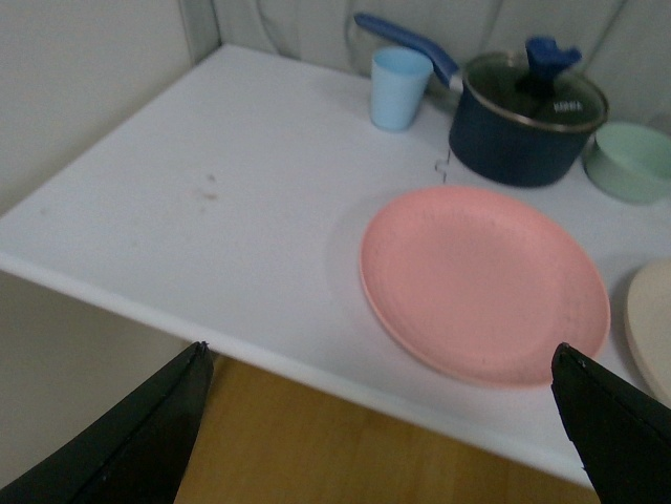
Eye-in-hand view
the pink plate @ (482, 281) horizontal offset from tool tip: right 0.135m
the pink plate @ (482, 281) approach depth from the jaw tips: 0.264m
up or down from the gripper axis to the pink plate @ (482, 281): down
